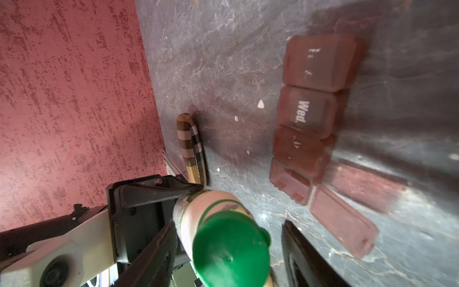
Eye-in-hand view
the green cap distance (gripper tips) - 2.2 cm
